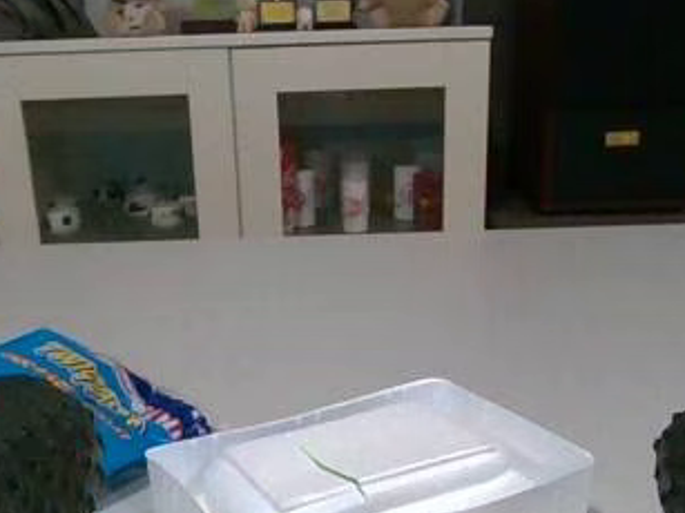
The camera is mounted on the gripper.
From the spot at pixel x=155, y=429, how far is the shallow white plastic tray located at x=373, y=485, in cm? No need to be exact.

The shallow white plastic tray located at x=373, y=485 lies at a distance from the spot at pixel x=155, y=429 of about 12 cm.

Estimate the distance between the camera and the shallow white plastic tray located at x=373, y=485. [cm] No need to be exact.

The z-distance from the camera to the shallow white plastic tray located at x=373, y=485 is 32 cm.

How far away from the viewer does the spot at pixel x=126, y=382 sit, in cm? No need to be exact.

Along the camera's viewing axis, the spot at pixel x=126, y=382 is 42 cm out.

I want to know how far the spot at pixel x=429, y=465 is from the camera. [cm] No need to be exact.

The camera sees the spot at pixel x=429, y=465 at a depth of 33 cm.

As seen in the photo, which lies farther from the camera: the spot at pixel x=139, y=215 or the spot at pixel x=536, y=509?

Of the spot at pixel x=139, y=215 and the spot at pixel x=536, y=509, the one with the larger depth is the spot at pixel x=139, y=215.

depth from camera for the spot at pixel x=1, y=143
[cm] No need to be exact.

From the look of it, the spot at pixel x=1, y=143 is 123 cm from the camera.

